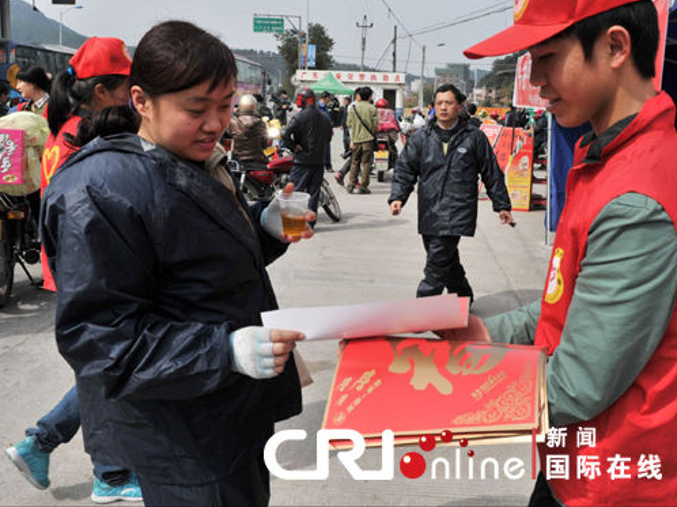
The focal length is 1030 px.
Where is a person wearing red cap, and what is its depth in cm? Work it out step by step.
Location: (67, 127)
Opposite edges: (87, 41), (91, 498)
Apparent span = √((91 − 87)² + (498 − 41)²) = 457 px
True span ≈ 164.6 cm
Depth = focal length × true span / apparent span = 1030 × 164.6 / 457 = 371.0 cm
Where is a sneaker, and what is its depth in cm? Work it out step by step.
Location: (30, 462)
Opposite edges: (16, 442), (48, 487)
Apparent span = √((48 − 16)² + (487 − 442)²) = 55 px
True span ≈ 19.9 cm
Depth = focal length × true span / apparent span = 1030 × 19.9 / 55 = 372.7 cm
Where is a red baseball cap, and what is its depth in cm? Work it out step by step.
Location: (101, 57)
Opposite edges: (70, 61), (128, 55)
Apparent span = √((128 − 70)² + (61 − 55)²) = 58 px
True span ≈ 20.8 cm
Depth = focal length × true span / apparent span = 1030 × 20.8 / 58 = 369.4 cm
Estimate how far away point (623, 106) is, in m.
2.459
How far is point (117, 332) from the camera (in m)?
2.505
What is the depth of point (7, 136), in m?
5.202
